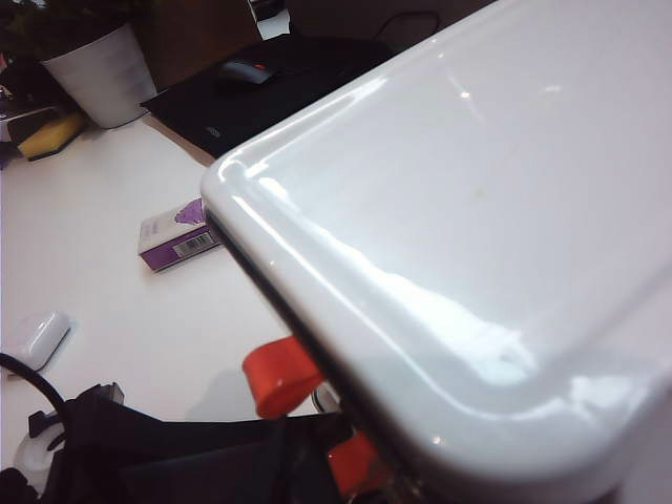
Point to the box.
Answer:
(179, 236)

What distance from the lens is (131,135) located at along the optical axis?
0.75 m

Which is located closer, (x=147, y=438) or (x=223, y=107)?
(x=147, y=438)

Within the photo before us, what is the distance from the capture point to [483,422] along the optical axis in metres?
0.07

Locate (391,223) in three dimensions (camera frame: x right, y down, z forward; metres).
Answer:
(0.010, -0.006, 0.101)

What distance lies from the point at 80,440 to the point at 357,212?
0.370ft

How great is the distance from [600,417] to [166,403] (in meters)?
0.29

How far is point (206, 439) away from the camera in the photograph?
6.05 inches

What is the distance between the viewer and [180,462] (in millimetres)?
149

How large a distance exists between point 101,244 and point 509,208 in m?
0.49

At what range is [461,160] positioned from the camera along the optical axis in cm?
11.3

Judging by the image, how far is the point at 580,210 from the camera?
88 millimetres

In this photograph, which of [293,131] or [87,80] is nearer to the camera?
[293,131]

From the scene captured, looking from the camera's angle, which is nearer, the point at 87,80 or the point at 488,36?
the point at 488,36

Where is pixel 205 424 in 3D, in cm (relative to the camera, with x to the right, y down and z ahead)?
(-4.5, 5.8, 15.8)

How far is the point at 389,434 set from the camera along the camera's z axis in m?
0.07

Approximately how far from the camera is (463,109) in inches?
5.21

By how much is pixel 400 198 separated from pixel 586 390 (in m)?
0.06
